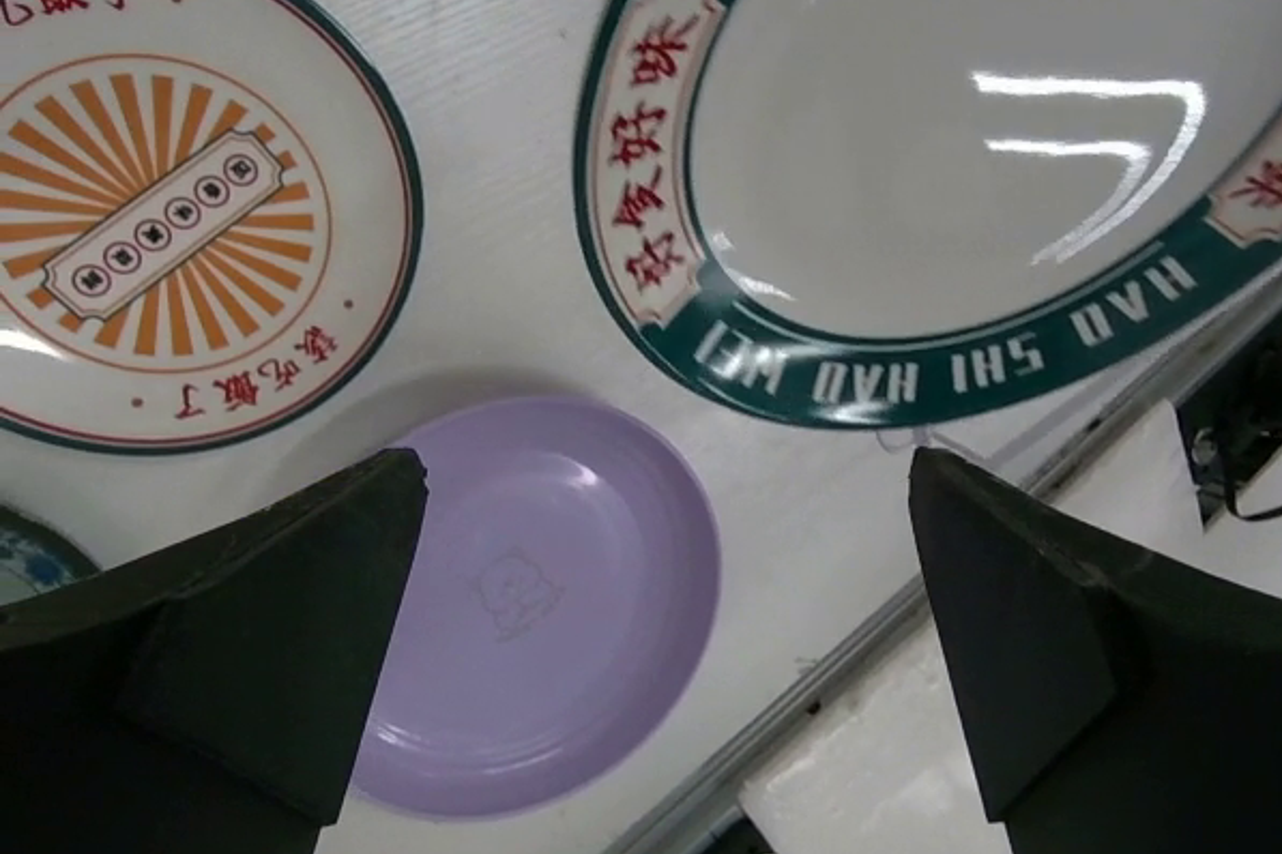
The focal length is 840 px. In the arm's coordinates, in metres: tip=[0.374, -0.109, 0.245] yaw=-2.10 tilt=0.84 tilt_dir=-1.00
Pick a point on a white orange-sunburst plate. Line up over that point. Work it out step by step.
White orange-sunburst plate: pixel (211, 174)
Spot straight below the gripper: (431, 336)
Gap right in the image: about -0.076 m
Gap up in the image: about 0.063 m
Image right, in the arm's axes = (cos(yaw), sin(yaw)) = (cos(-2.10), sin(-2.10)) = (-0.505, -0.863)
Image up, in the arm's axes = (-sin(yaw), cos(yaw)) = (0.863, -0.505)
Move = gap right * image right + gap up * image up = -0.076 * (-0.505, -0.863) + 0.063 * (0.863, -0.505) = (0.093, 0.034) m
Goal = tip + move = (0.374, -0.109) + (0.093, 0.034) = (0.467, -0.075) m
Length of the move = sqrt(0.093^2 + 0.034^2) = 0.099 m
Lined up before moving (within 0.02 m)? 0.099 >= 0.02, so no
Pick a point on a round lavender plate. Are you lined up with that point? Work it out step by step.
Round lavender plate: pixel (555, 619)
Spot straight below the gripper: (431, 336)
Gap right in the image: about 0.050 m
Gap up in the image: about -0.139 m
Image right, in the arm's axes = (cos(yaw), sin(yaw)) = (cos(-2.10), sin(-2.10)) = (-0.505, -0.863)
Image up, in the arm's axes = (-sin(yaw), cos(yaw)) = (0.863, -0.505)
Move = gap right * image right + gap up * image up = 0.050 * (-0.505, -0.863) + (-0.139) * (0.863, -0.505) = (-0.145, 0.027) m
Goal = tip + move = (0.374, -0.109) + (-0.145, 0.027) = (0.229, -0.082) m
Length of the move = sqrt((-0.145)^2 + 0.027^2) = 0.147 m
Lined up (within 0.02 m)? 0.147 >= 0.02, so no
